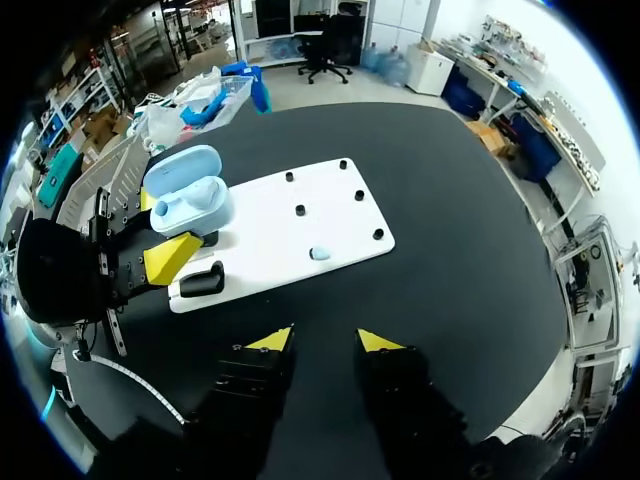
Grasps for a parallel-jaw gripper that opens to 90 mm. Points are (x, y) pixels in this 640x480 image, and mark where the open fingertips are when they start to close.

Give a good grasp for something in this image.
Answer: [[205, 266], [212, 306]]

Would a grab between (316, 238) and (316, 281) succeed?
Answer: Yes

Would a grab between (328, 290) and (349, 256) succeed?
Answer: No

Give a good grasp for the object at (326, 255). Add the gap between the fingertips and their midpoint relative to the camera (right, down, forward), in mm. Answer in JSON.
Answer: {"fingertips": [[303, 258], [338, 260]], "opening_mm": 39, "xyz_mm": [-4, 9, 234]}

